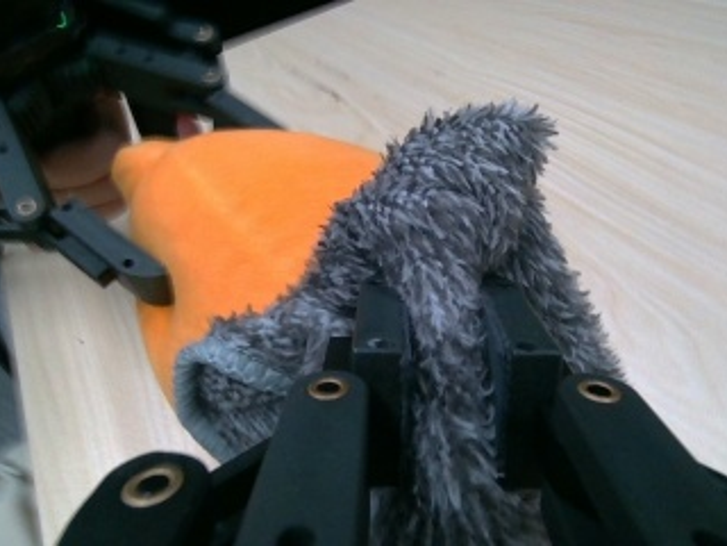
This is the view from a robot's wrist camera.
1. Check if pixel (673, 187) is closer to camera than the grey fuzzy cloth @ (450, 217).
no
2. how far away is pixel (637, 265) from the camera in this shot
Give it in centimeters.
Somewhere near 23.3 cm.
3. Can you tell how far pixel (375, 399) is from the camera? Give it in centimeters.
I'd say 7.2 cm.
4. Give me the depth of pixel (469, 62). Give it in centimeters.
It's 41.1 cm away.
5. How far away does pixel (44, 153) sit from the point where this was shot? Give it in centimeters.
It's about 20.4 cm away.
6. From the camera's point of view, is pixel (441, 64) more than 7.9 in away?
yes
